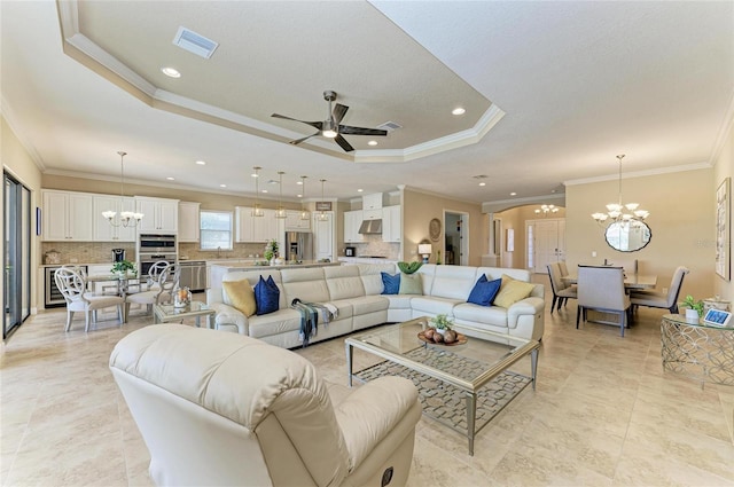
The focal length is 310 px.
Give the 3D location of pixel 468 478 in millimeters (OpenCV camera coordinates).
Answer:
(573, 1326, 1766)

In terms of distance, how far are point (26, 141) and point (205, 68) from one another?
388 cm

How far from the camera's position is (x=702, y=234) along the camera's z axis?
561 cm

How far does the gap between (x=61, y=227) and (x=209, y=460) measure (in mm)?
7714

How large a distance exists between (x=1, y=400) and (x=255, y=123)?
3.57m

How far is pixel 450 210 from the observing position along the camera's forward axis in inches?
359

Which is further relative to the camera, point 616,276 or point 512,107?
point 616,276

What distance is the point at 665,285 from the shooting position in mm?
5977

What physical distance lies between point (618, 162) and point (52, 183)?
10671mm

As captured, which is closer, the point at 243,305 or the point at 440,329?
the point at 440,329

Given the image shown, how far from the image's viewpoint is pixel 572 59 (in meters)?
2.39

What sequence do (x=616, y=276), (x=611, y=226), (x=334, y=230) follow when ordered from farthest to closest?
1. (x=334, y=230)
2. (x=611, y=226)
3. (x=616, y=276)

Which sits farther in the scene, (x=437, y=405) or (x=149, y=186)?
(x=149, y=186)

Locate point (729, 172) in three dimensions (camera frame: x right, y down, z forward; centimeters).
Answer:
(453, -89, 391)

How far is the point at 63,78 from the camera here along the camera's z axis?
9.12 ft

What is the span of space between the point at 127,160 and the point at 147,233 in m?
2.20

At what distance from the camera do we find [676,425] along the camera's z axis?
2.25 metres

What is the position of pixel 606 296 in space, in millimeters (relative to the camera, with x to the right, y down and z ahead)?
(3462, 764, 4531)

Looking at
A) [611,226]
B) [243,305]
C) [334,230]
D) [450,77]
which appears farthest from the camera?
[334,230]

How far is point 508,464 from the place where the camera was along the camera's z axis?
1.87 metres

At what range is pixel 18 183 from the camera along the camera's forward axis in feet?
15.3

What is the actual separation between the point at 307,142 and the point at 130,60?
231cm

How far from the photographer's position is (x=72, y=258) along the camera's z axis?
659 cm
